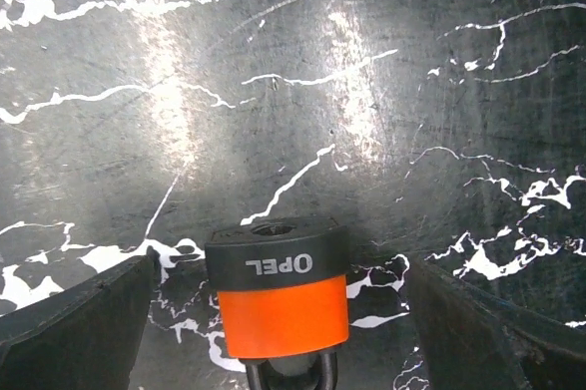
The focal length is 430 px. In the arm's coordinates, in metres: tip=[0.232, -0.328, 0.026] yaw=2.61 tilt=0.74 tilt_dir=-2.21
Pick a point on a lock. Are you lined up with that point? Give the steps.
Lock: pixel (276, 261)
Going straight down, the gripper lands at: (277, 267)
Offset right in the picture ≈ -0.002 m
Offset up in the picture ≈ 0.007 m
Picture right, in the arm's axes = (cos(yaw), sin(yaw)) = (cos(2.61), sin(2.61)) = (-0.862, 0.507)
Picture up, in the arm's axes = (-sin(yaw), cos(yaw)) = (-0.507, -0.862)
Move = offset right × picture right + offset up × picture up = -0.002 × (-0.862, 0.507) + 0.007 × (-0.507, -0.862) = (-0.002, -0.007) m
New position = tip + move = (0.232, -0.328) + (-0.002, -0.007) = (0.230, -0.335) m
Distance to move = √((-0.002)² + (-0.007)²) = 0.007 m
Lined up (within 0.02 m)? 0.007 < 0.02, so yes
